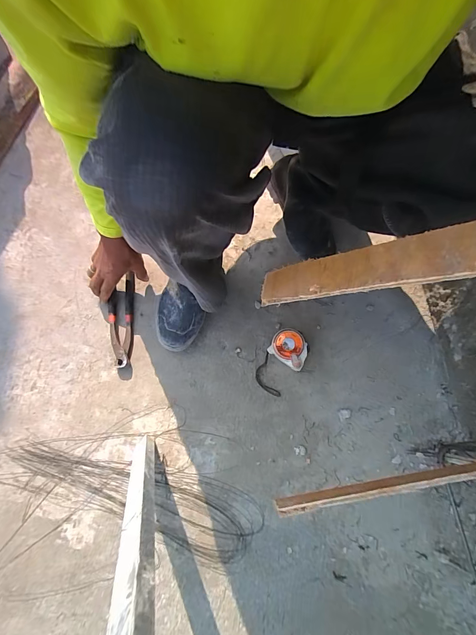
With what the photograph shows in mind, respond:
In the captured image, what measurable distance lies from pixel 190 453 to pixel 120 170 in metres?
0.51

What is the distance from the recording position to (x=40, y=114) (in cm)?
80.5

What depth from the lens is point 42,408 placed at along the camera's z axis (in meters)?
0.61

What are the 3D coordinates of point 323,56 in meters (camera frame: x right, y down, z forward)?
(0.061, -0.187, 0.227)

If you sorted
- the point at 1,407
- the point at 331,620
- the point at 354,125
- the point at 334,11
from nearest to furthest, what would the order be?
the point at 334,11 < the point at 354,125 < the point at 331,620 < the point at 1,407

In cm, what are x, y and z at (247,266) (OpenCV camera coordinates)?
(2.0, -10.9, 68.0)

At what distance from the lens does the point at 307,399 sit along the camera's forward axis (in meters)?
0.61

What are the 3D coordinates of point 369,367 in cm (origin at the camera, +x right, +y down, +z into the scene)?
(26.3, 10.1, 63.5)

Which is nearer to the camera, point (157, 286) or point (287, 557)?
point (287, 557)

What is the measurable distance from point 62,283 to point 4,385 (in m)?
0.23

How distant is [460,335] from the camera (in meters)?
0.58

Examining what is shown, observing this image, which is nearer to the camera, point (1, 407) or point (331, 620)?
point (331, 620)

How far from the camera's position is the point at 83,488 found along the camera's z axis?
0.57 m

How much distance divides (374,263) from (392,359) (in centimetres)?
45.4

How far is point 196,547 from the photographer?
1.781 ft

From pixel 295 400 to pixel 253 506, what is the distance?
0.20 metres

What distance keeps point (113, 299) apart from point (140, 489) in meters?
0.39

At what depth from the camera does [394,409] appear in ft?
2.00

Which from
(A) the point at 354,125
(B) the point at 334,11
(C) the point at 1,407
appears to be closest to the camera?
(B) the point at 334,11

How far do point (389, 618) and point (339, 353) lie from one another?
1.432ft

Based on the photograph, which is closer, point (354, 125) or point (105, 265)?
point (354, 125)

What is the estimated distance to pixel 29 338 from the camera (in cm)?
64.8

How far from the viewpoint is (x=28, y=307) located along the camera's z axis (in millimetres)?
663
